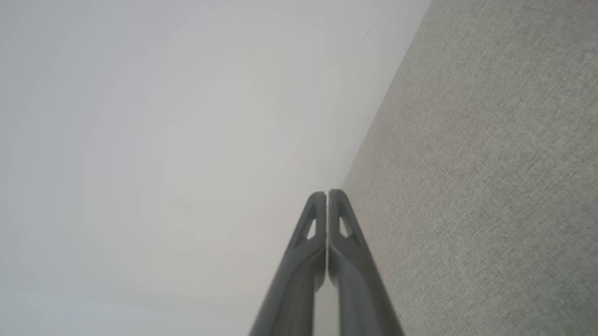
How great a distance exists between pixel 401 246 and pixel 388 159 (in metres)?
0.100

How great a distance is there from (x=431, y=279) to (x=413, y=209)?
57mm

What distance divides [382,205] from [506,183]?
14.7 centimetres

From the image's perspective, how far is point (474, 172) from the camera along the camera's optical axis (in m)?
0.187

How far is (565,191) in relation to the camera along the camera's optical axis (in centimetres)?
13.1

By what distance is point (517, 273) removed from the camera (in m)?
0.148

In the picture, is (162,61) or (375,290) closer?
(375,290)

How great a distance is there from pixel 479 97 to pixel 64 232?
0.770 metres

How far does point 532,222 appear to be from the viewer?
14.4cm

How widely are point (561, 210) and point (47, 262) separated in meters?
0.871

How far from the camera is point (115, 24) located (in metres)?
0.439

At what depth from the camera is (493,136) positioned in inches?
6.98

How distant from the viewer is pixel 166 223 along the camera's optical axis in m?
0.657

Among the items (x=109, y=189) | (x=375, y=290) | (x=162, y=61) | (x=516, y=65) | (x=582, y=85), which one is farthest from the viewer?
(x=109, y=189)

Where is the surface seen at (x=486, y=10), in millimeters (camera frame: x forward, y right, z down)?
(212, 147, -123)

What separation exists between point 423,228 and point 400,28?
0.413 meters

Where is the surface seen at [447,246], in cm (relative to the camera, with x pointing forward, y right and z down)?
(19.9, 10.2, 5.4)

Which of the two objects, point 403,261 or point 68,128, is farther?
point 68,128

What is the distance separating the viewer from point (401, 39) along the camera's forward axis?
512mm

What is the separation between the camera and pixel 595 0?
0.422ft

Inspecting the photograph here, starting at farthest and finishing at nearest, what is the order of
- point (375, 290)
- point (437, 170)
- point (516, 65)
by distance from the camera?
1. point (437, 170)
2. point (516, 65)
3. point (375, 290)

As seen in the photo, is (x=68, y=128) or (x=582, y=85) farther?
(x=68, y=128)

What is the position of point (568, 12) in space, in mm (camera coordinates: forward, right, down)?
(142, 148, -85)
